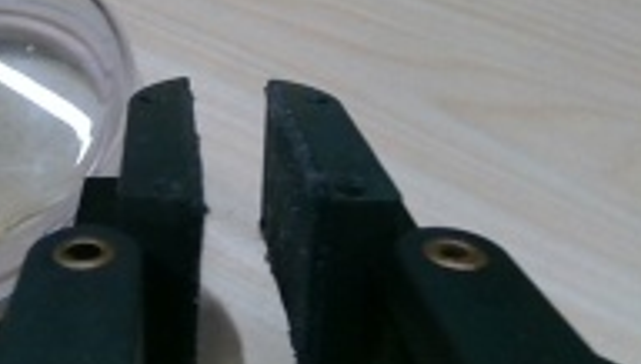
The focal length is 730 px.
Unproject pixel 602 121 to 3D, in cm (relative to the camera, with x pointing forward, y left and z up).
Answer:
(27.6, -9.5, 2.2)

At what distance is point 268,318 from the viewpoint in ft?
0.719

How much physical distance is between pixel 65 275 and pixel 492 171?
209mm

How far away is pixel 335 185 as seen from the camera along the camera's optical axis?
0.082 meters

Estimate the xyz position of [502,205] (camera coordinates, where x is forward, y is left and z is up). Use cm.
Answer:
(25.1, -5.6, -0.6)

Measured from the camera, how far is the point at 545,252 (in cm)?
24.3

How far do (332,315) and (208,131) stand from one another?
0.584 feet

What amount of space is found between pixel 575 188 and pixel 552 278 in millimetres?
35

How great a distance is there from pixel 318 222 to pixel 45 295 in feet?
0.100

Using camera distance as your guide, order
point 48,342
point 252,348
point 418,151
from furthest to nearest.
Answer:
1. point 418,151
2. point 252,348
3. point 48,342

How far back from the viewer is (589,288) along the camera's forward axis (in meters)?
0.238

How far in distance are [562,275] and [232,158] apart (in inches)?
4.18

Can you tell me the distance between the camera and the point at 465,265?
2.97 inches

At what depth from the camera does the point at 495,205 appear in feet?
0.823

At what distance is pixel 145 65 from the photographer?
26.9 centimetres

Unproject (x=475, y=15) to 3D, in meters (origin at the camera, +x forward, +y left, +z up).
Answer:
(0.301, -0.060, 0.067)

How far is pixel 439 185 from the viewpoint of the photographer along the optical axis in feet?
0.829

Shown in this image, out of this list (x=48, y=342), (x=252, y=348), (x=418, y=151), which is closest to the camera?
(x=48, y=342)

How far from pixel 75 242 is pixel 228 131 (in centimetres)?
18.8

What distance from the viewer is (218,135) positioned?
254mm

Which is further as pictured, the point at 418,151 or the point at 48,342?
the point at 418,151

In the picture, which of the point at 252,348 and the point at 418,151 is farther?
the point at 418,151
